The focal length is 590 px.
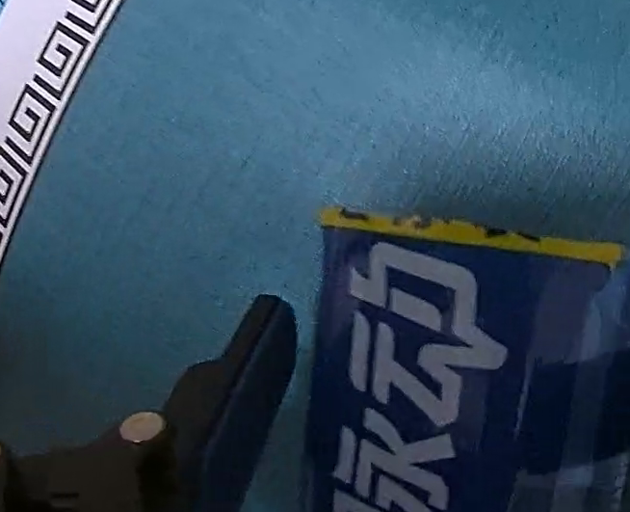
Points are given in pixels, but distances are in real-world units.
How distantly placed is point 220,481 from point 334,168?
0.092 meters

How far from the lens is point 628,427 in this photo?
0.295 ft

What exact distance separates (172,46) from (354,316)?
0.392ft

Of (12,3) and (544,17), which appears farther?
(12,3)

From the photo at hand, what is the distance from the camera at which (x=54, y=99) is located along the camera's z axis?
0.188 m

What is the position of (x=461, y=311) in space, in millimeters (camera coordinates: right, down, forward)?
(20, 8, 79)

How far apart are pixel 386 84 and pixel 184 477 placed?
0.362ft

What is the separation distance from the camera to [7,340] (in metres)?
0.196

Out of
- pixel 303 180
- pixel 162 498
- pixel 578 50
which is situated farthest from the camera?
pixel 303 180

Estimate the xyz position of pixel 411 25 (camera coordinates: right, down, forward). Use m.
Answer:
(0.024, -0.061, 0.147)

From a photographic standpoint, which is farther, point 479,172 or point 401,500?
point 479,172

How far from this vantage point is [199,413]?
8.7cm

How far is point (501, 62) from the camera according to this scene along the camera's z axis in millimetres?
139

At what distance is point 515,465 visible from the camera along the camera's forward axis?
79 millimetres

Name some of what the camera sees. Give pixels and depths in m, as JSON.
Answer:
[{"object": "blue tablecloth", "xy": [451, 98], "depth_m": 0.143}, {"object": "blue cup", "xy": [460, 455], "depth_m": 0.080}]

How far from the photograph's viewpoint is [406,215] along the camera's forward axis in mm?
147

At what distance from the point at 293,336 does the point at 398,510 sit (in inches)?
1.78

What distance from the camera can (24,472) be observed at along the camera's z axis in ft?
0.262
